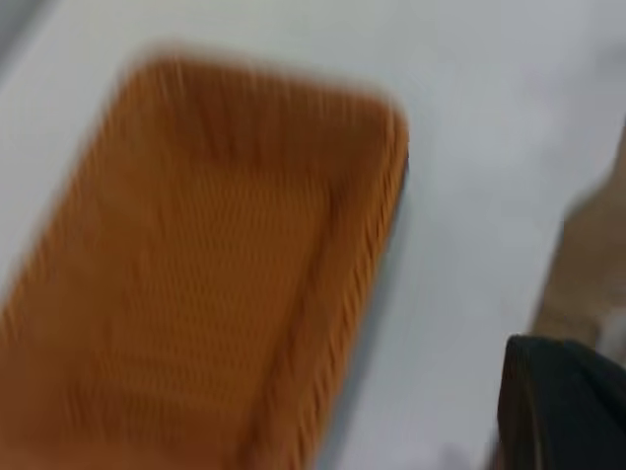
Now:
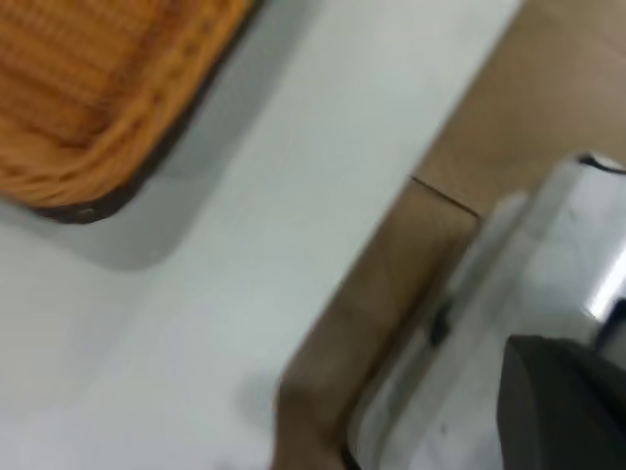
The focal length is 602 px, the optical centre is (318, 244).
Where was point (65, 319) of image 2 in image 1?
out of view
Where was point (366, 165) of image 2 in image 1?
[462, 423]
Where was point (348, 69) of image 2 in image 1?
[423, 342]
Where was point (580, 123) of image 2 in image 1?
out of view
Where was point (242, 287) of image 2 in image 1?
out of view
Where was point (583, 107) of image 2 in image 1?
out of view
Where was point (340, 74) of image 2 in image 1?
[418, 348]
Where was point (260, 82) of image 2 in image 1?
[356, 374]
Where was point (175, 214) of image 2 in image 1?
out of view
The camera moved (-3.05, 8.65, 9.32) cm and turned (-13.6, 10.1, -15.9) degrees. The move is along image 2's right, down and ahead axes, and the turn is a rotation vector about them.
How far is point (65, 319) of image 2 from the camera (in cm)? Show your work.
Match in image 1: out of view, so can't triangulate
Estimated depth ~ 35.3 cm
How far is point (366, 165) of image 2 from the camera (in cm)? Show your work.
Match in image 1: (462, 423)
Lens distortion: small
Corrected for the turn = (462, 423) rotated by (13.6, -10.1, 15.9) degrees = (319, 290)
Disparity in y = 290 - 165 = 125 px
Pixels from centre = 290 - 244 = 46 px
Depth = (focal length * move down - pixels from centre * move ahead) / disparity = (602 * 8.65 - 46 * 9.32) / 125 = (5207.3 - 428.72) / 125 = 4778.58 / 125 = 38.2 cm
